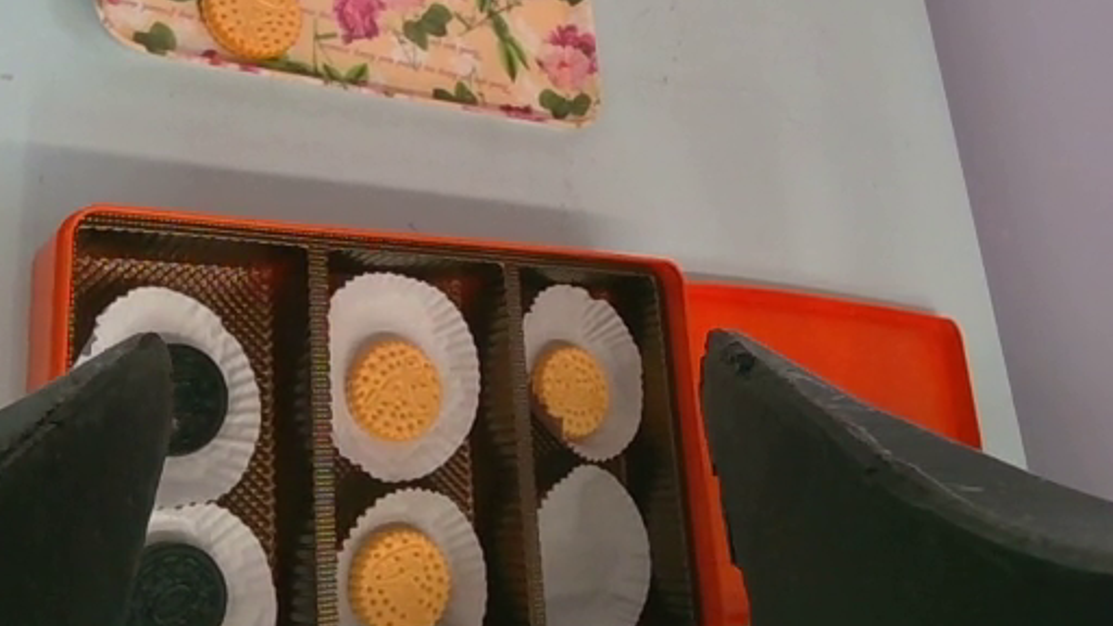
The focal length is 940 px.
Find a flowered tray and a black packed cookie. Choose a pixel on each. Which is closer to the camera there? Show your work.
Flowered tray: at (448, 3), depth ~ 53.5 cm
Black packed cookie: at (198, 387), depth ~ 39.2 cm
Comparison: 39.2 < 53.5
Closer to the camera: black packed cookie
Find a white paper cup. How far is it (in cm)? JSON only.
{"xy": [153, 311], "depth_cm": 39.2}
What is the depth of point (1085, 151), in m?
0.791
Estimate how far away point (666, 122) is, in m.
0.618
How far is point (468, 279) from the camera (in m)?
0.468
